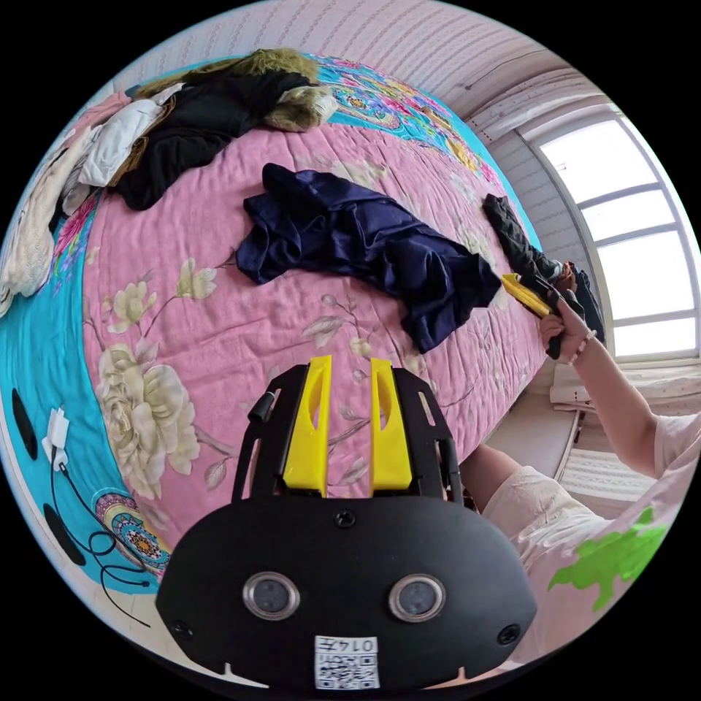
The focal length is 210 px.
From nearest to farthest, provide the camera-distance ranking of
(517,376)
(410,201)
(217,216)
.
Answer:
(217,216), (410,201), (517,376)

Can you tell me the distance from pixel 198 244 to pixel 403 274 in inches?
11.97

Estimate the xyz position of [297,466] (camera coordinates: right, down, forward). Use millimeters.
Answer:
(-20, 38, 65)

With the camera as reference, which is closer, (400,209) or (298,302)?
(298,302)

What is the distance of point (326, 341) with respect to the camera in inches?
10.76

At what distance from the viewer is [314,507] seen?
4.8 centimetres

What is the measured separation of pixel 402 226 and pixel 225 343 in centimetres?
34.2

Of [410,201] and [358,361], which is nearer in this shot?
[358,361]

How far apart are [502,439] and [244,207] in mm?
2120

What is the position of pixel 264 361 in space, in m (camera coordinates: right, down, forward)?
(-0.112, 0.006, 0.243)

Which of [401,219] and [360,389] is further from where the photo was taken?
[401,219]

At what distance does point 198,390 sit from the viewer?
20.2 cm

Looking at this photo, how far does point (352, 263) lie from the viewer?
0.289m

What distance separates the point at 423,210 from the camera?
393 millimetres

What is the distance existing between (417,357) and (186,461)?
1.189 ft

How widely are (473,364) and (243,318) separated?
446 millimetres

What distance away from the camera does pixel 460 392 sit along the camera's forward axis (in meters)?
0.385

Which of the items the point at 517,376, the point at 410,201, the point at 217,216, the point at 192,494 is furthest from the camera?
the point at 517,376

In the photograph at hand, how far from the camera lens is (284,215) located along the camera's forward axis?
241mm

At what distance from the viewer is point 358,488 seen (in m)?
0.278

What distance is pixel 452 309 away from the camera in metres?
0.337

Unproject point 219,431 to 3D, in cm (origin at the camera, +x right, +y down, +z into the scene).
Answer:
(-16.0, 8.8, 20.4)

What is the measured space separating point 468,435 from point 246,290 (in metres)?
0.506
